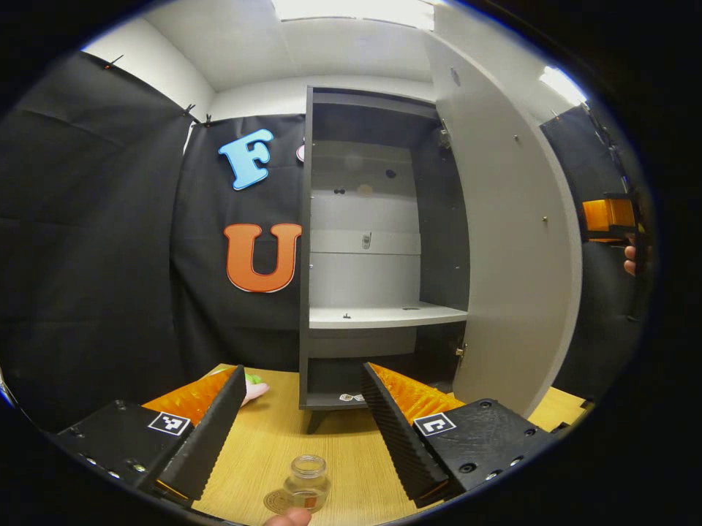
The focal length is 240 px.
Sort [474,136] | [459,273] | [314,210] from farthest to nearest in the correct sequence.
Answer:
[314,210]
[459,273]
[474,136]

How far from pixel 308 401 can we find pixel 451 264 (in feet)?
1.542

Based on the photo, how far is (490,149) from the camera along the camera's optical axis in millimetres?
335

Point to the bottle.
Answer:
(306, 483)

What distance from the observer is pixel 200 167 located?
759 mm

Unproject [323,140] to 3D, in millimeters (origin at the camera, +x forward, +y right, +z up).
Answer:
(653, -71, 446)

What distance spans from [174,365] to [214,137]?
115.3 cm

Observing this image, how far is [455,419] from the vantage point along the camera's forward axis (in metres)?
0.068

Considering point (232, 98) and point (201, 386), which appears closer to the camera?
point (201, 386)

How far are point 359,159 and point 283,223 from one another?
0.373 meters

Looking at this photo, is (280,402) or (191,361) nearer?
(280,402)

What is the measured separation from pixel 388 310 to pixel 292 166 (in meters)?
0.724

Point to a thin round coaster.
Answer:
(278, 502)

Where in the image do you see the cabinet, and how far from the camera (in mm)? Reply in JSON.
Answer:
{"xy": [377, 248], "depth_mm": 673}

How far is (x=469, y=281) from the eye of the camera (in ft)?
1.484

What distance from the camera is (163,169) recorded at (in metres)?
0.613

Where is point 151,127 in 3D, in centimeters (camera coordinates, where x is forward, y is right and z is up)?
(48.9, -71.8, 61.0)

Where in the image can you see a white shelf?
(385, 315)

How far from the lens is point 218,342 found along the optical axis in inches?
30.18

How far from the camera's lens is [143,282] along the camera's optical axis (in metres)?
0.566

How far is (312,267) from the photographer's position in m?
0.640
